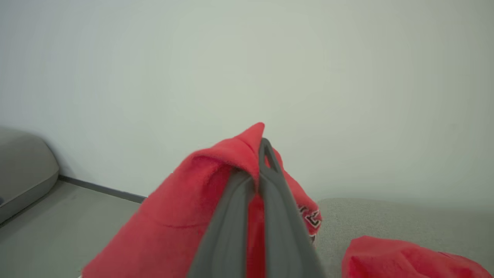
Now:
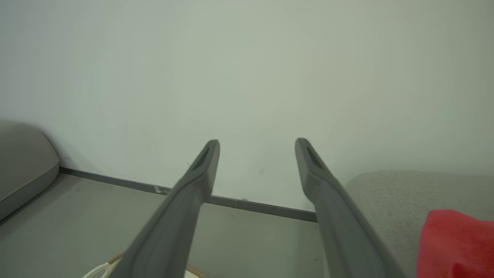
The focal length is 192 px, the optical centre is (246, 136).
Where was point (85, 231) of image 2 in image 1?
[77, 238]
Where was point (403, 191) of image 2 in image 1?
[349, 219]
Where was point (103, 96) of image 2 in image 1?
[103, 114]
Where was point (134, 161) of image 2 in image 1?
[128, 174]
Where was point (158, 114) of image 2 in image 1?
[151, 133]
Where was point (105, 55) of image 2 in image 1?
[107, 79]
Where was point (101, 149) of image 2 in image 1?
[99, 160]
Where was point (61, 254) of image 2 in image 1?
[53, 259]
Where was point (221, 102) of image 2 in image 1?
[206, 127]
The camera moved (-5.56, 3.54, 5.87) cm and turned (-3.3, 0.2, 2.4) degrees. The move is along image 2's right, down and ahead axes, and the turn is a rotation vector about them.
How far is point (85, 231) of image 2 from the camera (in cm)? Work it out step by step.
Match in image 1: (77, 238)
Lens distortion: too large to triangulate
Depth ≈ 67.6 cm
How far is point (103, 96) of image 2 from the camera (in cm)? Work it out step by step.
Match in image 1: (103, 114)
Lens distortion: small
Without the rotation = (103, 114) rotated by (3.3, -0.2, -2.4) degrees = (100, 109)
Disparity in y = 109 - 96 = 13 px
Pixels from centre = 109 - 136 = -27 px
Depth = (focal length * move down - pixels from centre * move ahead) / disparity = (192 * 3.54 - (-27) * 5.87) / 13 = (679.68 - (-158.49)) / 13 = 838.17 / 13 = 64.5 cm
